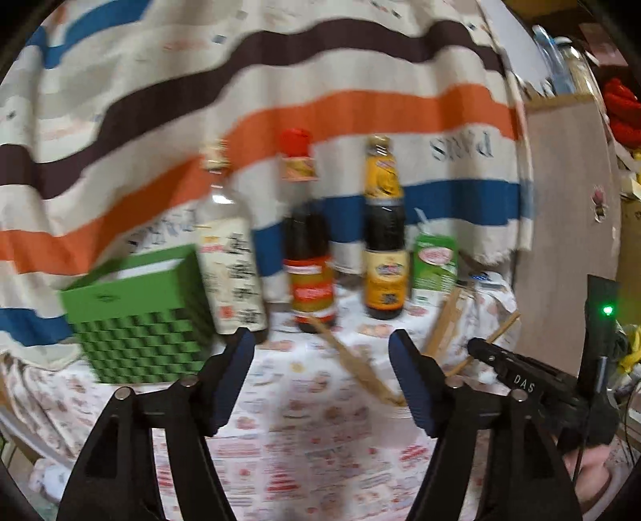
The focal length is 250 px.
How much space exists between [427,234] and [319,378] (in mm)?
261

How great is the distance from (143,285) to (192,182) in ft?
0.598

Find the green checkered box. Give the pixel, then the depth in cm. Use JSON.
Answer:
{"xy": [140, 317], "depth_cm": 20.1}

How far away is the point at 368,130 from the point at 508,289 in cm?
38.5

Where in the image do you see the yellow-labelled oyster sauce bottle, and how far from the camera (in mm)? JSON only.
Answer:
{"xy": [383, 241], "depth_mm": 303}

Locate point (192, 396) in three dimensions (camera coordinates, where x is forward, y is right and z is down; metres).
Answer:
(0.070, -0.045, 0.045)

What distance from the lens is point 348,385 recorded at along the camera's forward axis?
1.065ft

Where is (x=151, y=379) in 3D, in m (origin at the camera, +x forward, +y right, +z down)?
(0.221, -0.201, 0.134)

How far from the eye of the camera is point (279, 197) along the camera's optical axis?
293 mm

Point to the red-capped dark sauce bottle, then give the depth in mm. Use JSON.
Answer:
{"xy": [309, 249], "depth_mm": 293}

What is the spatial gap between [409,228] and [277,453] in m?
0.392

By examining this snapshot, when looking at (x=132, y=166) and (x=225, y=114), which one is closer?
(x=132, y=166)

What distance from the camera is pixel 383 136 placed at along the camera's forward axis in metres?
0.275

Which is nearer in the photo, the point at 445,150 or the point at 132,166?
the point at 132,166

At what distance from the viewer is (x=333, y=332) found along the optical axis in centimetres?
32.0

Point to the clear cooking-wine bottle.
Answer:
[230,257]

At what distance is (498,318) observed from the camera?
15.42 inches

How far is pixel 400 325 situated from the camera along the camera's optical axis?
0.322 m

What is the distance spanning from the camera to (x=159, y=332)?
211 mm

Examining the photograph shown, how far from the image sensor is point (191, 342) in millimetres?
225

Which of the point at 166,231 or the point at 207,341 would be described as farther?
the point at 166,231
